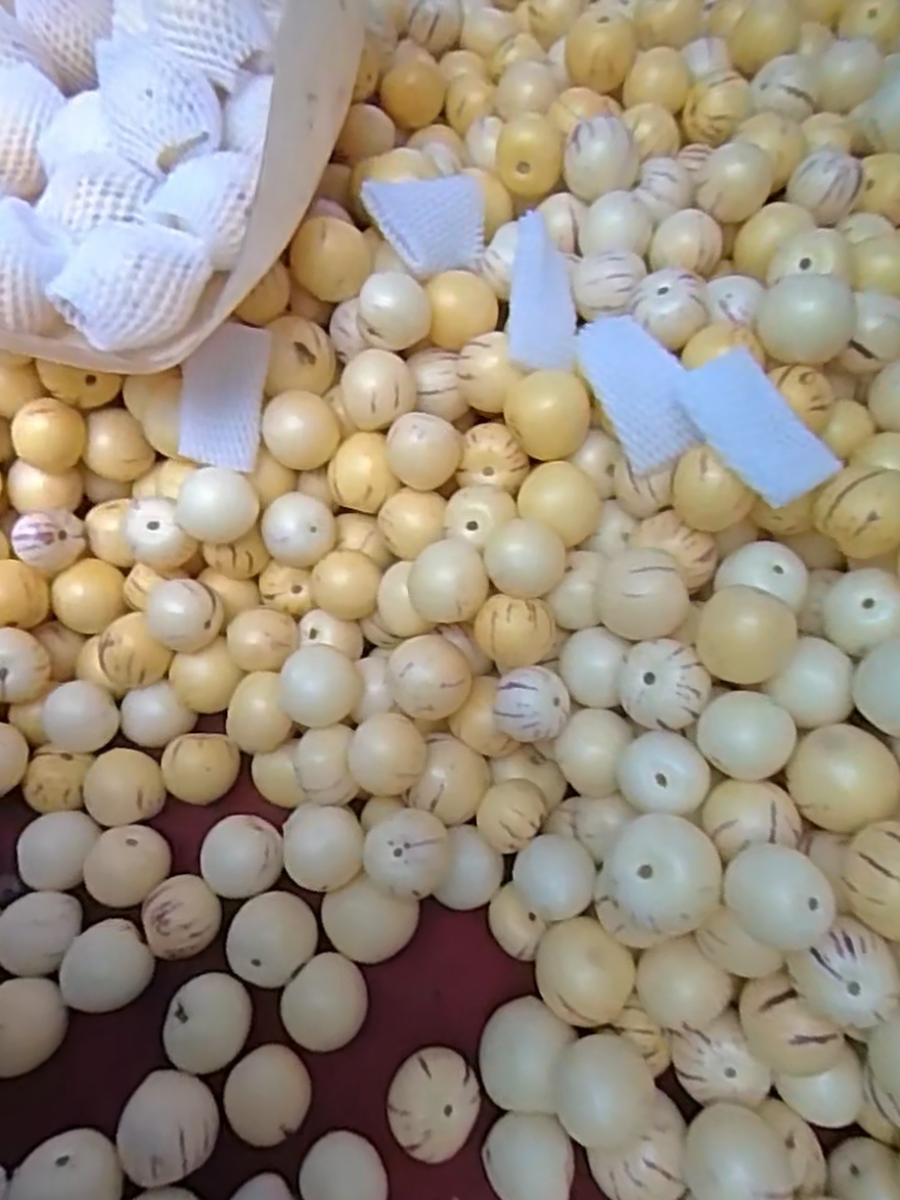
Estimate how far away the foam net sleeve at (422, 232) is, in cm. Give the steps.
Edges: (364, 208), (484, 208)
Actual span ≈ 8.9 cm
Span in pixels = 484 - 364 = 120 px
Focal length ≈ 740 px
Depth = focal length * actual span / span in pixels = 740 * 8.9 / 120 = 54.9 cm
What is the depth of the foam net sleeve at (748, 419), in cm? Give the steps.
Edges: (697, 366), (805, 495)
Actual span ≈ 10.1 cm
Span in pixels = sqrt((805 - 697)^2 + (495 - 366)^2) = 168 px
Depth = focal length * actual span / span in pixels = 740 * 10.1 / 168 = 44.5 cm
